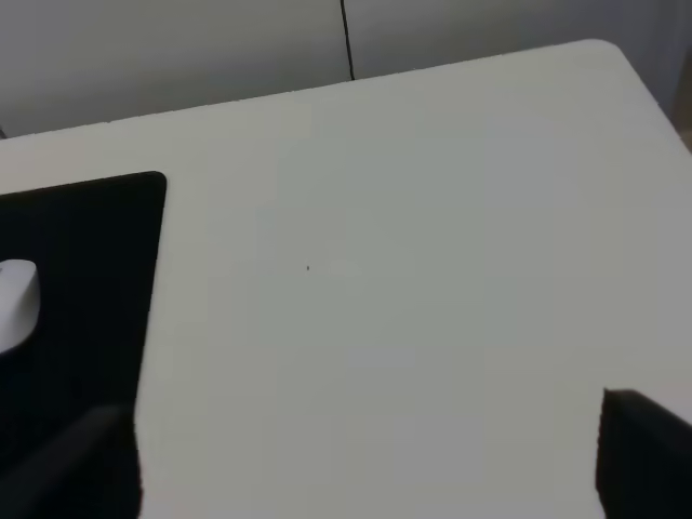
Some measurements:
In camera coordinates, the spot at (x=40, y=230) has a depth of 0.590 meters.
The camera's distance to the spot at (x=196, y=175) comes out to 0.614 meters.
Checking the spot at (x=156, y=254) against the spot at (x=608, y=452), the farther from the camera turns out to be the spot at (x=156, y=254).
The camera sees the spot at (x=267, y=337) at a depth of 0.488 meters.
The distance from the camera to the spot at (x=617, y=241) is 0.507 meters.
